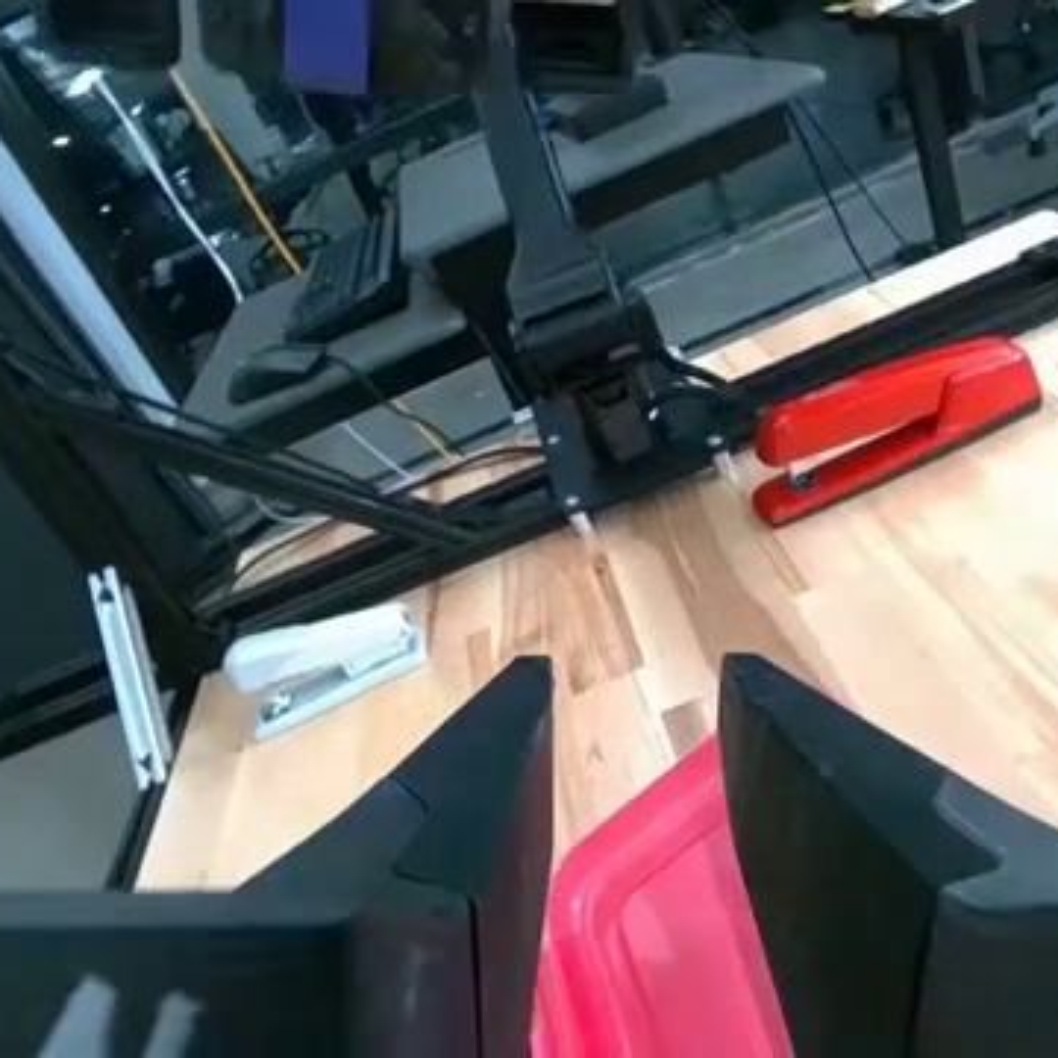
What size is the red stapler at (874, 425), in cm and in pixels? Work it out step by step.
True span ≈ 15.6 cm
Endpoints: (776, 467), (1025, 362)
Span in the image = √((1025 - 776)² + (467 - 362)²) = 270 px
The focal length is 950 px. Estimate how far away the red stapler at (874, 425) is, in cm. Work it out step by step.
Depth = focal length × true span / span in the image = 950 × 15.6 / 270 = 54.9 cm
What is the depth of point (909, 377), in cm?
55.3
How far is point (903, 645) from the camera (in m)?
0.452
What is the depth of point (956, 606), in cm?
45.8
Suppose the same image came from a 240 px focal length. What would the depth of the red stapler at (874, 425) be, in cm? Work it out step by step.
Depth = focal length × true span / span in the image = 240 × 15.6 / 270 = 13.9 cm
